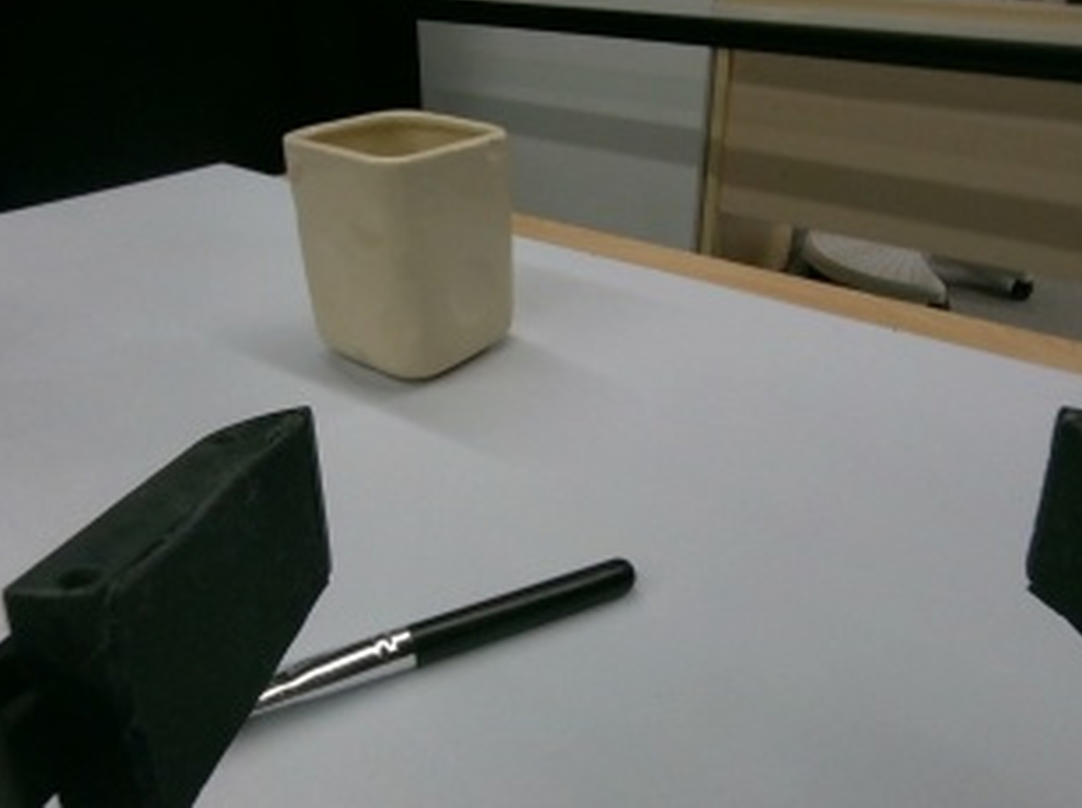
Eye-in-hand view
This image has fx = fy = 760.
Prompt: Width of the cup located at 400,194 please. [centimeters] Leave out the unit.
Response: 9.5

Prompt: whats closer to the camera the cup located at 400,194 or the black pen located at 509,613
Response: black pen

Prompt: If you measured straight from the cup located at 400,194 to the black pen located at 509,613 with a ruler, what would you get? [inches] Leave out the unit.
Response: 6.9

